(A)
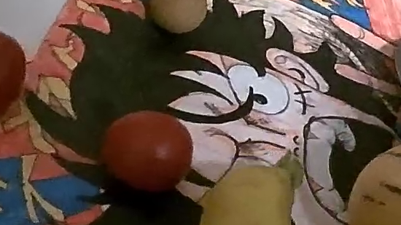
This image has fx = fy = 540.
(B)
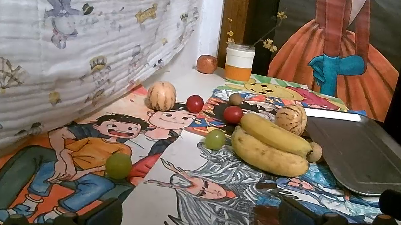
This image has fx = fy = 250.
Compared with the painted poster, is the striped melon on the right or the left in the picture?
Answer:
left
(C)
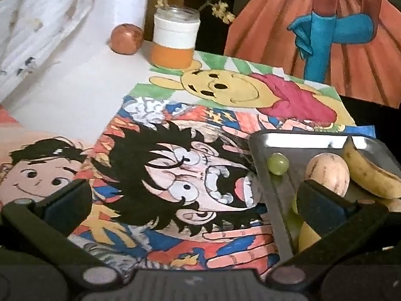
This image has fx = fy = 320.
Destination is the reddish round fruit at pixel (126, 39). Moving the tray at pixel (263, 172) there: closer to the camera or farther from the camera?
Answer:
farther
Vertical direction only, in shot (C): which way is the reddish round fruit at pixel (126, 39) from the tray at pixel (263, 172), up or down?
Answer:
up
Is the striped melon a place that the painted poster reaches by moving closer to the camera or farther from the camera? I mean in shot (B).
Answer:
closer
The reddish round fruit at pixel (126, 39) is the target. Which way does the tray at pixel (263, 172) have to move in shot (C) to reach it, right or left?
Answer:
left
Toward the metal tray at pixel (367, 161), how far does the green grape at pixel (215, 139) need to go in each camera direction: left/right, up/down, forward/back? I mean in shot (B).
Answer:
9.9 inches right / 1.4 inches down / 1.0 inches forward
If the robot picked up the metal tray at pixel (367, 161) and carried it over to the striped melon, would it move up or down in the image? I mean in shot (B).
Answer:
up
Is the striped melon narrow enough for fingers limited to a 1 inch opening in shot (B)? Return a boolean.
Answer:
false
